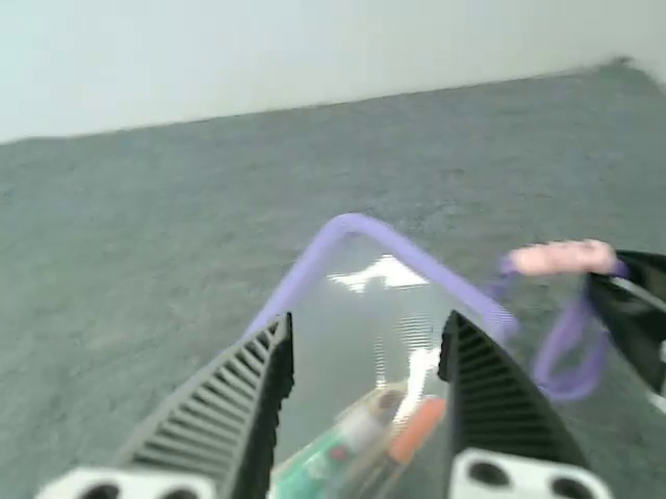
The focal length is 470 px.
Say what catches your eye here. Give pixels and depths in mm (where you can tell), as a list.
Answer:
- pouch [364,313]
- pink knot [562,257]: 236 mm

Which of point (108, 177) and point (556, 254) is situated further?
point (108, 177)

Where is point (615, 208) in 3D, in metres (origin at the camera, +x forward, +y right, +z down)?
(0.514, 0.309, -0.046)

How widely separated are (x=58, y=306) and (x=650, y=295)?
1.301 feet

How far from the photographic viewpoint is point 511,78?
2.145 ft

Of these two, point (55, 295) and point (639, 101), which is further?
point (639, 101)

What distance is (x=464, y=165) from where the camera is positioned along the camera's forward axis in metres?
0.53

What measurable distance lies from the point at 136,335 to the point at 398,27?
1.392 ft

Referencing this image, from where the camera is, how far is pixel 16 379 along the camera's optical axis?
0.33 metres

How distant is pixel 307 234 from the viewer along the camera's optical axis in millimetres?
445

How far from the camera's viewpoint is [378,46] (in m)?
0.54

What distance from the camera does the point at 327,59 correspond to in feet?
1.74

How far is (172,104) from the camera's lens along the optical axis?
0.51 meters

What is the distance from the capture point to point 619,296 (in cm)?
22.2

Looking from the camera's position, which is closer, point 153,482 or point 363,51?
point 153,482

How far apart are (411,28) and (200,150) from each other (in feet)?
0.91

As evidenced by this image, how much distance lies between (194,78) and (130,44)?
0.223 ft

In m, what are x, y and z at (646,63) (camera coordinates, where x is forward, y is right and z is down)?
(0.702, 0.472, -0.280)
